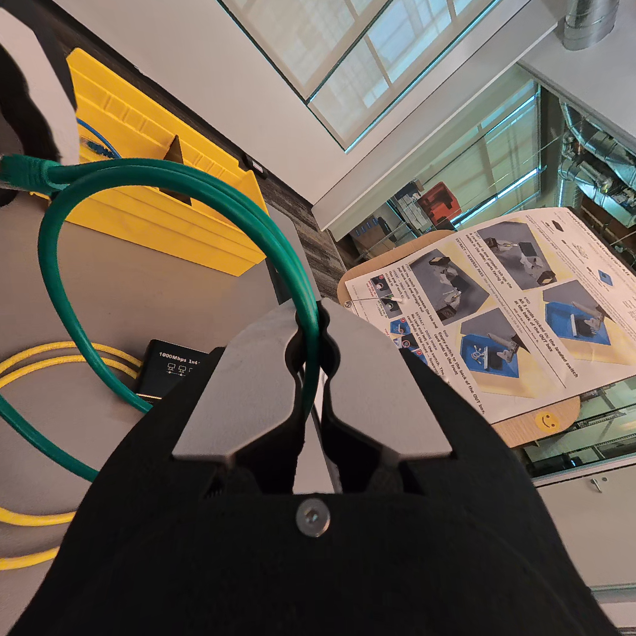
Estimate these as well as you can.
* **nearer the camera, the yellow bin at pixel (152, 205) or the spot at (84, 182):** The spot at (84, 182).
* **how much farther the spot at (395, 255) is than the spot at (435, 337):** 0.07 metres.
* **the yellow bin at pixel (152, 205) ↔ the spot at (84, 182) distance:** 0.28 metres.
